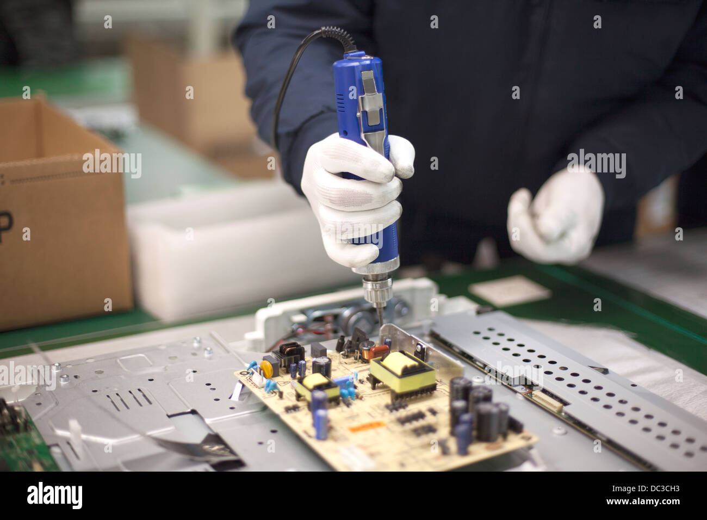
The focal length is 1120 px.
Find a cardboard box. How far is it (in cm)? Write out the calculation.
Position in the image: (208, 101)
Endpoints: (127, 49), (253, 136)
Size in the image = sqrt((253 - 127)^2 + (136 - 49)^2) = 153 px
True size ≈ 24.9 cm
Distance = focal length * true size / size in the image = 1120 * 24.9 / 153 = 182.3 cm
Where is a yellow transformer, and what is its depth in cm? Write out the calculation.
Position in the image: (403, 375)
Endpoints: (370, 369), (436, 382)
Size in the image = sqrt((436 - 370)^2 + (382 - 369)^2) = 67 px
True size ≈ 4.8 cm
Distance = focal length * true size / size in the image = 1120 * 4.8 / 67 = 80.2 cm
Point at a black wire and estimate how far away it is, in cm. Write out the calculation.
Position in the image: (296, 59)
Endpoints: (271, 140), (336, 27)
Size in the image = sqrt((336 - 271)^2 + (140 - 27)^2) = 130 px
True size ≈ 9.8 cm
Distance = focal length * true size / size in the image = 1120 * 9.8 / 130 = 84.4 cm
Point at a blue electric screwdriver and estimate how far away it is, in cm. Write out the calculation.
Position in the image: (365, 133)
Endpoints: (334, 27), (382, 322)
Size in the image = sqrt((382 - 334)^2 + (322 - 27)^2) = 299 px
True size ≈ 21.8 cm
Distance = focal length * true size / size in the image = 1120 * 21.8 / 299 = 81.7 cm
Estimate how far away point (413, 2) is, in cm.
105.7
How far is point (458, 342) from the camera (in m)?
0.92
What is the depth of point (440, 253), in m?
1.31
